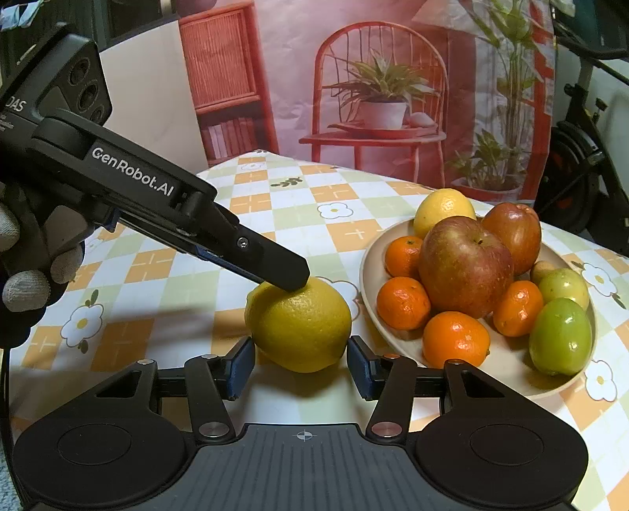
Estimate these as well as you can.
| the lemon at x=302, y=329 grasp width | 2 inches |
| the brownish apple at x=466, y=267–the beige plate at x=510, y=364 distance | 3 inches |
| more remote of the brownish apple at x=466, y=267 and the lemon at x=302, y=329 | the brownish apple |
